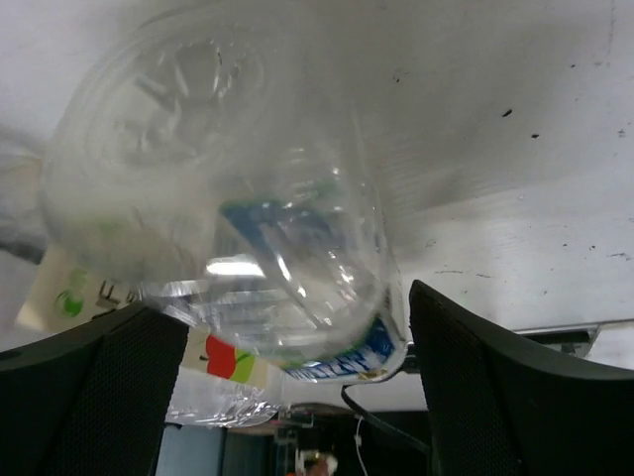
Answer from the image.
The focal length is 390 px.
[INFO] pixel [336, 419] range from camera (centimeters): 108.0
[INFO] pixel [153, 450] camera depth (centimeters): 11.4
[INFO] camera-to-pixel [240, 15] distance (centimeters): 9.4
[INFO] pixel [560, 89] to pixel [302, 101] dist (centimeters): 7.5
